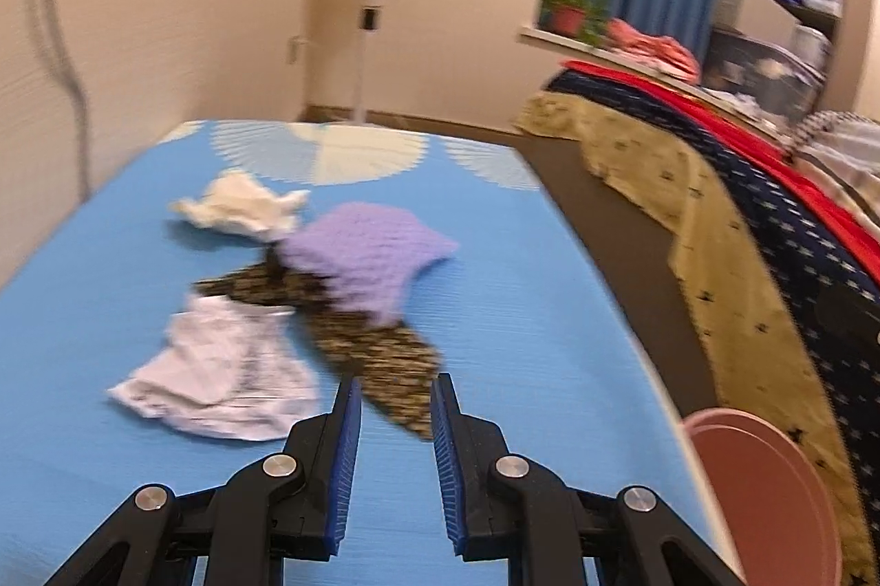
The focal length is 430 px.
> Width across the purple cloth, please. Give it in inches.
3 inches
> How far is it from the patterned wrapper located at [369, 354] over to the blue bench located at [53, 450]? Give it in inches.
7 inches
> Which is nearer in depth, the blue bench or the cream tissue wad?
the blue bench
